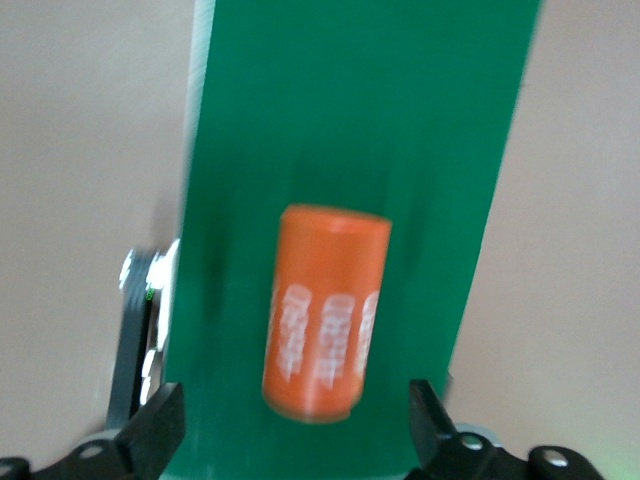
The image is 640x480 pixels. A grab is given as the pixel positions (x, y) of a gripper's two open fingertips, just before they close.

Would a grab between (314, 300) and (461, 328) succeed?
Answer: No

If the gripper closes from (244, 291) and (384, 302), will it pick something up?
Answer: Yes

